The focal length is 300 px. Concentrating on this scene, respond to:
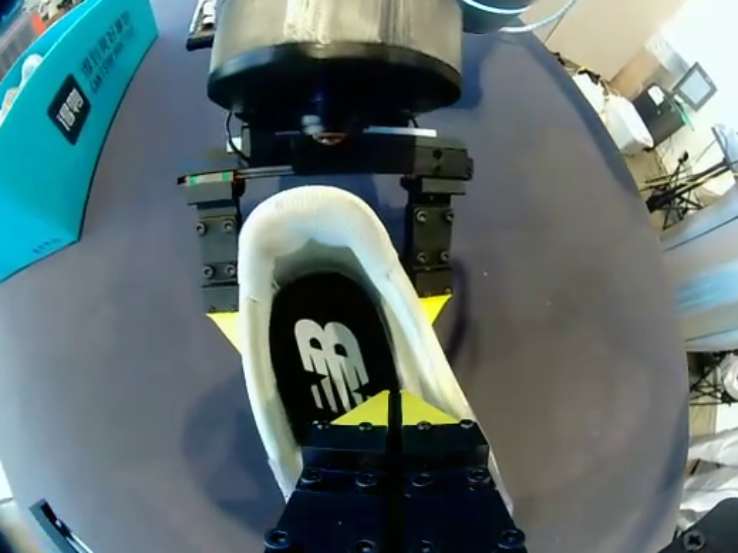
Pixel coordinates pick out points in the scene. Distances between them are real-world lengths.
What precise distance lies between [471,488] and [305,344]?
104 mm

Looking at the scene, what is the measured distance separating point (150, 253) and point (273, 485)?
0.603 ft

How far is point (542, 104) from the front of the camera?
280mm

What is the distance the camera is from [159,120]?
0.214 metres

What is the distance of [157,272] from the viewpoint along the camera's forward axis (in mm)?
180

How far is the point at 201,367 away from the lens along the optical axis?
168 millimetres

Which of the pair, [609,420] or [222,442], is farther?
[609,420]

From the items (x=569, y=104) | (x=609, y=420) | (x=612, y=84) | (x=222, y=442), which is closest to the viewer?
(x=222, y=442)

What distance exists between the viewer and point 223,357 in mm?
172

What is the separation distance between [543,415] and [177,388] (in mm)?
265

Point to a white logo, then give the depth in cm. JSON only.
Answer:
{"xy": [327, 356], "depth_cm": 14.5}

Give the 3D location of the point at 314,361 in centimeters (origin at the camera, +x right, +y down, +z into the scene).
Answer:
(-2.7, 4.2, 14.3)

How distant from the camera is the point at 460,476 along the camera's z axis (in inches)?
2.52

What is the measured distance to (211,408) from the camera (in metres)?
0.162

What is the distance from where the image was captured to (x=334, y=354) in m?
0.145

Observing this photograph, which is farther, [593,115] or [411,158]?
[593,115]

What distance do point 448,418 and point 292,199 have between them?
84mm

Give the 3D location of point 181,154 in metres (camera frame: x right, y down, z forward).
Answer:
(-0.164, -0.104, 0.207)

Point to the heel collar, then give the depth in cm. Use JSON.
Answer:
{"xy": [263, 233], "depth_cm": 7.8}
